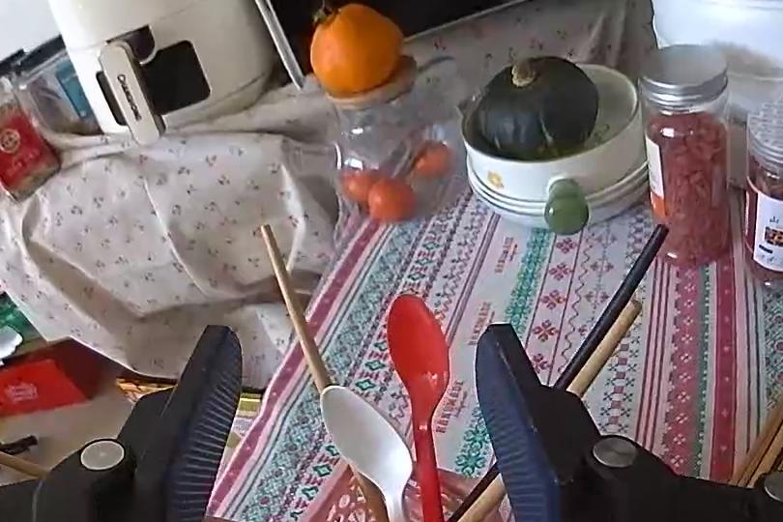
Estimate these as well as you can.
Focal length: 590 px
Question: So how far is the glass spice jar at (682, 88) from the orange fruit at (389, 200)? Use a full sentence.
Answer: The segment joining the glass spice jar at (682, 88) and the orange fruit at (389, 200) has a length of 12 in.

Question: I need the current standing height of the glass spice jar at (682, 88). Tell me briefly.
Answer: The glass spice jar at (682, 88) stands 6 in high.

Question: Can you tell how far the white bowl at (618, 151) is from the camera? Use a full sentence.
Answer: From the lens, the white bowl at (618, 151) is about 16 in away.

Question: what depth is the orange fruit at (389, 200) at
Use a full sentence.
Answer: From the lens, the orange fruit at (389, 200) is about 21 in away.

